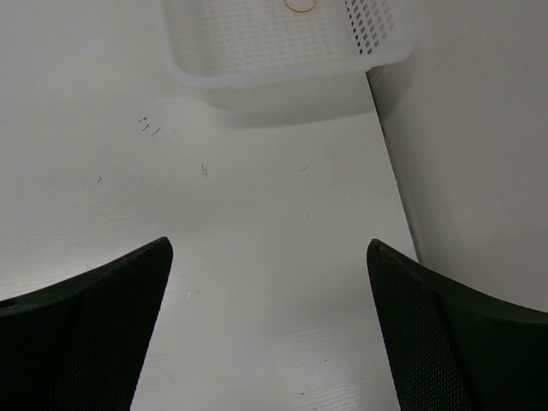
Query: Which is the closer of the two, pixel column 427, row 31 or pixel column 206, row 59?
Result: Pixel column 427, row 31.
Query: Pixel column 253, row 16 — depth (mm)?
Result: 446mm.
Query: Would you say pixel column 443, row 187 lies more than 160mm from where the camera is? (Y/N)
Result: Y.
Query: Say the depth of pixel column 185, row 396. (Unit: mm)
Result: 336mm.
